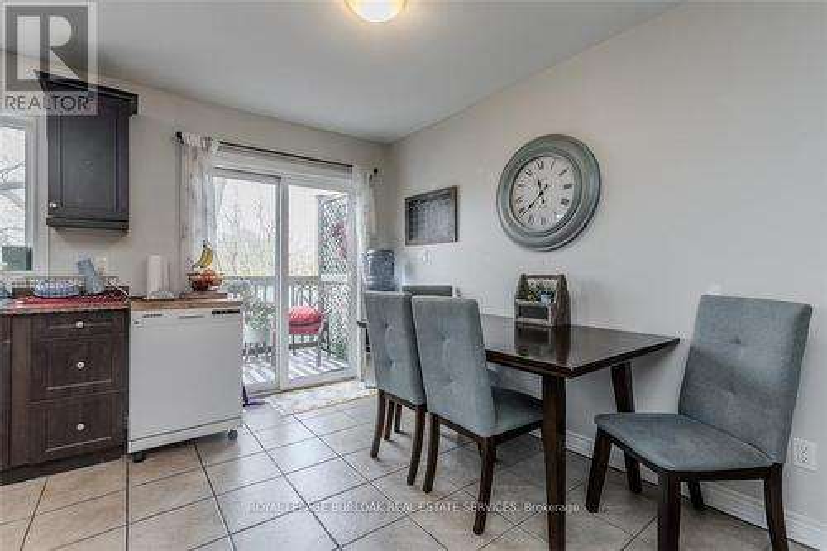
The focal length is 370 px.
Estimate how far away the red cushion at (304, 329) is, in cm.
375.7
